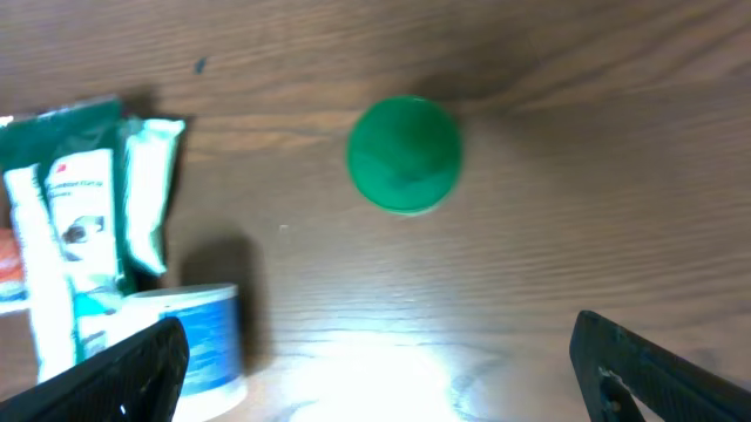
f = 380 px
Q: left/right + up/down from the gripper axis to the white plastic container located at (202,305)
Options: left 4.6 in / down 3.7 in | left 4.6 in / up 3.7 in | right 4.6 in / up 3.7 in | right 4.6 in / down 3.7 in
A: left 4.6 in / down 3.7 in
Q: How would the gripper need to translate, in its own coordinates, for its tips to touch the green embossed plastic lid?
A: Right 0.7 in / up 0.7 in / forward 5.4 in.
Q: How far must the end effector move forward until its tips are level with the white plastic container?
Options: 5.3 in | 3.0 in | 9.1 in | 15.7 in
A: 5.3 in
